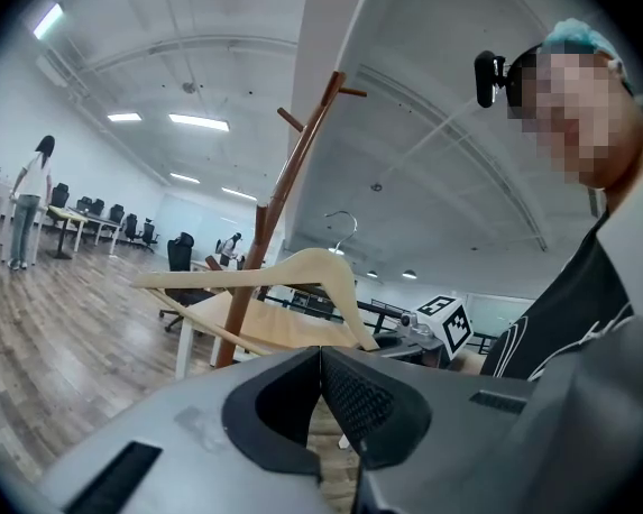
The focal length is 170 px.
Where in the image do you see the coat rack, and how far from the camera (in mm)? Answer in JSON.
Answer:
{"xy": [281, 203], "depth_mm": 323}

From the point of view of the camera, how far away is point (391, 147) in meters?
2.35

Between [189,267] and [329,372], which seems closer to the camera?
[329,372]

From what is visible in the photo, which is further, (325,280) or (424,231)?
(424,231)

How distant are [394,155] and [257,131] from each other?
2.69m

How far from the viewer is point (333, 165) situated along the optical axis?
3.14 meters

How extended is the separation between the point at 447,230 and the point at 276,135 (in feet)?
14.81

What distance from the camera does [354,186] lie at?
355.8 cm

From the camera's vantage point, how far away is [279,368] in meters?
0.07

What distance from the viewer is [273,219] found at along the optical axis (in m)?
0.32

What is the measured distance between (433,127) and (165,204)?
25.121 feet

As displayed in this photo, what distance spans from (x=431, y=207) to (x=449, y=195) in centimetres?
51.4

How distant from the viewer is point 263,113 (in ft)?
8.06

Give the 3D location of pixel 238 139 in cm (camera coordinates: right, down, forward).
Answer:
(-184.2, -267.2, 316.6)

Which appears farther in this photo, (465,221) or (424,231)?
(424,231)

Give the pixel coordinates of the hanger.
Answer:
(292, 273)

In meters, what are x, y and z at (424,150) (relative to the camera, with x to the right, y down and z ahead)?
(1.587, -1.637, 2.158)

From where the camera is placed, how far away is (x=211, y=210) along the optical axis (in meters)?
5.02

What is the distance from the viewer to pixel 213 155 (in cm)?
378.9
